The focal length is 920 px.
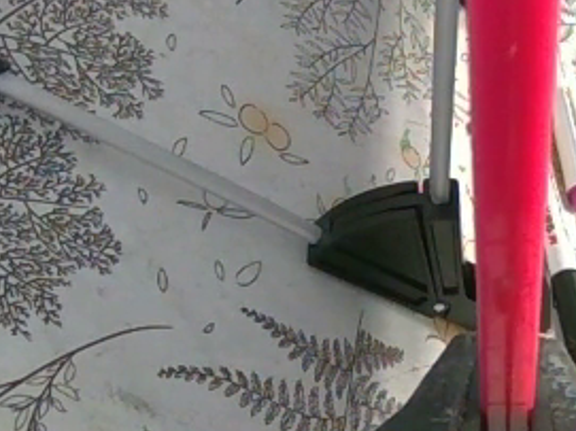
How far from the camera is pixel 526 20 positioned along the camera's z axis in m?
0.059

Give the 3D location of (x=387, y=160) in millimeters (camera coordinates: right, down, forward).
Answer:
(31, -17, 283)

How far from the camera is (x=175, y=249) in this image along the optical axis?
0.222m

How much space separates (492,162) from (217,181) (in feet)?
0.552

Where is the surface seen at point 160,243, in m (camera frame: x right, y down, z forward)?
(-0.027, 0.006, 0.220)

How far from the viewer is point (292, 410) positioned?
8.56 inches

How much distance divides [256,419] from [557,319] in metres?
0.123

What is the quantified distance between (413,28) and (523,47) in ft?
0.897

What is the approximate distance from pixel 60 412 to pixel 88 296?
2.6cm

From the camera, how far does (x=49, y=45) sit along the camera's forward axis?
0.756 feet

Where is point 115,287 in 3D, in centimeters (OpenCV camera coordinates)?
(-3.5, 1.6, 20.8)

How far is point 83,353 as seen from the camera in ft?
0.646

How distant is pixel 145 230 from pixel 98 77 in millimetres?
41

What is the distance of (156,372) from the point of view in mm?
203

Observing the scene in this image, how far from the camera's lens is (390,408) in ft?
0.771

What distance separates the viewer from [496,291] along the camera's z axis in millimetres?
85

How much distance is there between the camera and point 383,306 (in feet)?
0.824
